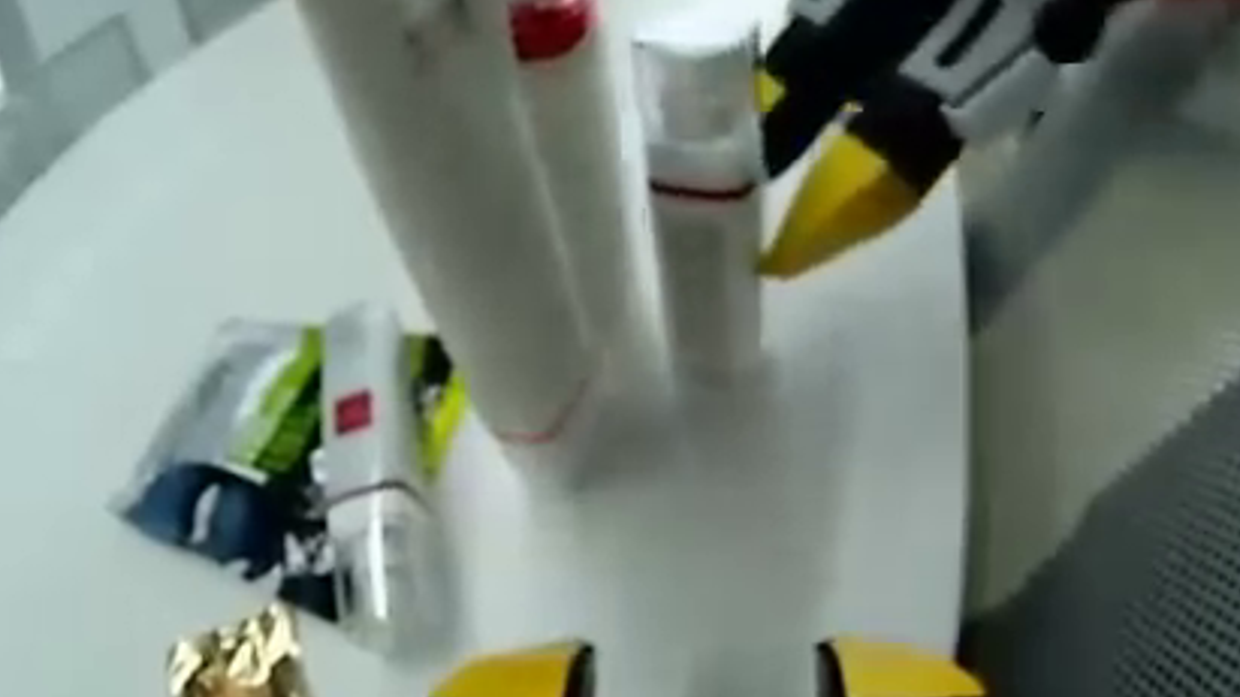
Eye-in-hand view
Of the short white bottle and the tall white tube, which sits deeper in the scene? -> short white bottle
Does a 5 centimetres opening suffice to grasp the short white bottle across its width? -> Yes
